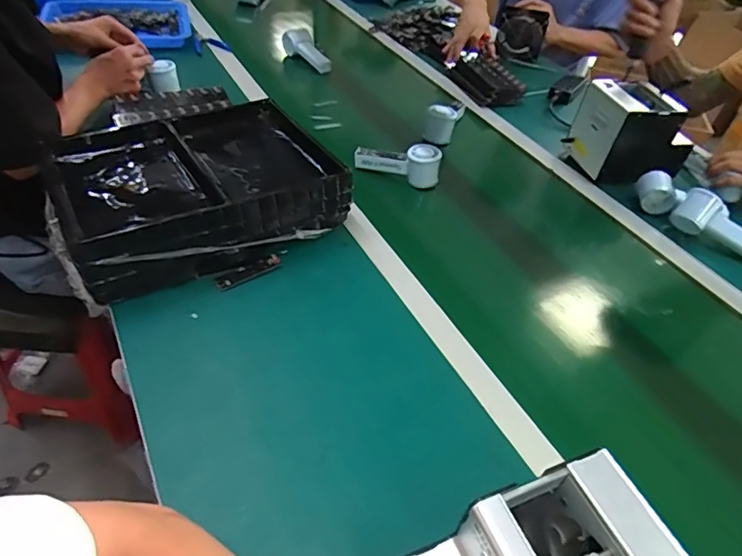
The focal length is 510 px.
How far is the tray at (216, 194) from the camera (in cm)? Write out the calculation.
Edges: (53, 251), (334, 156)
Actual size ≈ 43.0 cm
Size in pixels = sqrt((334 - 53)^2 + (251 - 156)^2) = 297 px
Distance = focal length * actual size / size in pixels = 510 * 43.0 / 297 = 73.8 cm
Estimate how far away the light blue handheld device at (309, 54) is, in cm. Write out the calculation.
Edges: (288, 29), (322, 74)
Actual size ≈ 13.2 cm
Size in pixels = sqrt((322 - 288)^2 + (74 - 29)^2) = 56 px
Distance = focal length * actual size / size in pixels = 510 * 13.2 / 56 = 120.2 cm
